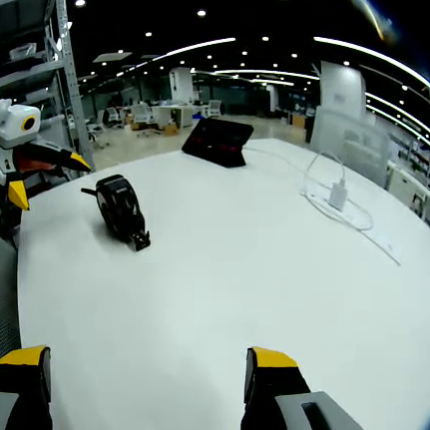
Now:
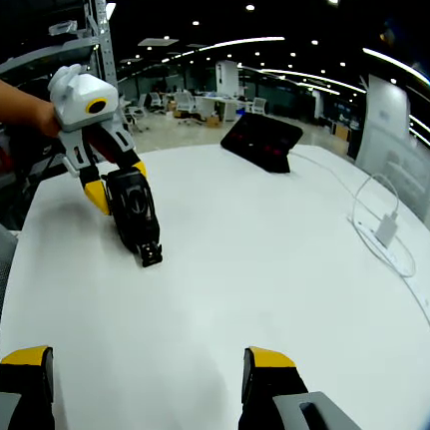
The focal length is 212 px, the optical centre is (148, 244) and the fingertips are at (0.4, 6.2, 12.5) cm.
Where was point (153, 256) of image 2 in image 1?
[143, 241]
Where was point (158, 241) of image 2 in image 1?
[144, 230]
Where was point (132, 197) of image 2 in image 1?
[122, 196]
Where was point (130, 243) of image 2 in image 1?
[122, 235]
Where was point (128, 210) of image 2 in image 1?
[119, 206]
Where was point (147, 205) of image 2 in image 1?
[133, 202]
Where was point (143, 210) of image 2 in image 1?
[131, 206]
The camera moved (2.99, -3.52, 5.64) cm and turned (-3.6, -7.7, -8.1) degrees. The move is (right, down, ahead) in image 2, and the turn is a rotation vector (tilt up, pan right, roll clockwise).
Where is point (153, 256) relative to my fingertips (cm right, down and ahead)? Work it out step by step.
Match in image 1: (143, 241)
Lens distortion: small
With the camera's turn undone = (143, 241) rotated by (3.6, 7.7, 8.1) degrees = (173, 229)
Disparity in y = 229 - 256 = -27 px
Pixels from centre = 229 - 244 = -15 px
Depth = (focal length · move down - pixels from centre · move ahead) / disparity = (212 · (-3.52) - (-15) · 5.64) / (-27) = (-746.24 - (-84.6)) / (-27) = -661.64 / (-27) = 24.5 cm
Right of the camera = (x - centre x) · depth / focal length = (153 - 148) · 24.5 / 212 = 0.6 cm
Down from the camera = (y - centre y) · depth / focal length = (256 - 244) · 24.5 / 212 = 1.4 cm
Offset = (right, down, depth) - fingertips = (0.6, 1.4, 24.5) - (0.4, 6.2, 12.5) = (0.2, -4.8, 12.0) cm
Is that point where the fingertips would close? no
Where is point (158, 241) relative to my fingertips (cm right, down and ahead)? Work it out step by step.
Match in image 1: (144, 230)
Lens distortion: small
With the camera's turn undone = (144, 230) rotated by (3.6, 7.7, 8.1) degrees = (176, 218)
Disparity in y = 218 - 241 = -23 px
Pixels from centre = 218 - 244 = -26 px
Depth = (focal length · move down - pixels from centre · move ahead) / disparity = (212 · (-3.52) - (-26) · 5.64) / (-23) = (-746.24 - (-146.64)) / (-23) = -599.6 / (-23) = 26.1 cm
Right of the camera = (x - centre x) · depth / focal length = (158 - 148) · 26.1 / 212 = 1.2 cm
Down from the camera = (y - centre y) · depth / focal length = (241 - 244) · 26.1 / 212 = -0.4 cm
Offset = (right, down, depth) - fingertips = (1.2, -0.4, 26.1) - (0.4, 6.2, 12.5) = (0.8, -6.6, 13.6) cm
Is that point where the fingertips would close? no
